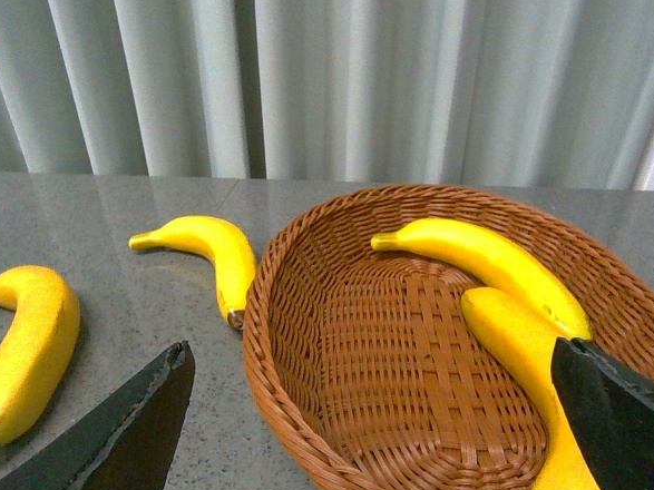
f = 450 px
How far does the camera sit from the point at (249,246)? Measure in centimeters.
roughly 39.3 cm
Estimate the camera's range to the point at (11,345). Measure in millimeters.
roughly 279 mm
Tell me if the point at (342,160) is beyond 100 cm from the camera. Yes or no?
no
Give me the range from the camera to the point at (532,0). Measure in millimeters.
roughly 533 mm
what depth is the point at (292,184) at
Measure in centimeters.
roughly 62.3 cm
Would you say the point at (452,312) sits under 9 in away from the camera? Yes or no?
no
